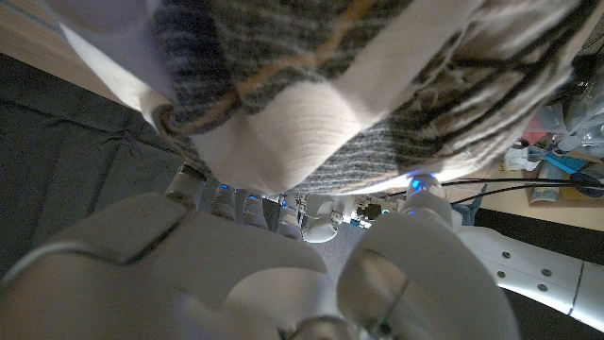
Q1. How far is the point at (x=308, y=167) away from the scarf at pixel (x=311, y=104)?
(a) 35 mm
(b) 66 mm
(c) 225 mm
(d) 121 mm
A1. a

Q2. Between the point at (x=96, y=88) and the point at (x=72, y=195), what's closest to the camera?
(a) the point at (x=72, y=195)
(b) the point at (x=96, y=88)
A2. b

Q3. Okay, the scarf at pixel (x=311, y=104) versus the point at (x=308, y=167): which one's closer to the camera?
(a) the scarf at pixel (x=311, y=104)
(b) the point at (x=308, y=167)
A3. a

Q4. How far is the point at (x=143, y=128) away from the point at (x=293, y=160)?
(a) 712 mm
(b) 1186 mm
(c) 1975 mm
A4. a

